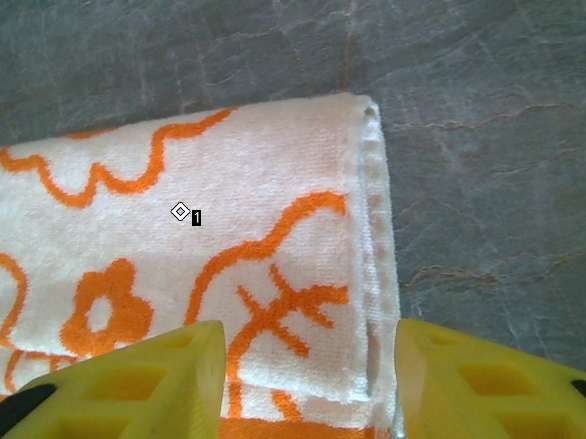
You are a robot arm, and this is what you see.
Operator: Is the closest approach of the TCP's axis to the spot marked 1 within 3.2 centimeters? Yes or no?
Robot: No
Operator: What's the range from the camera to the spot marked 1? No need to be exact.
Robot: 16 centimeters
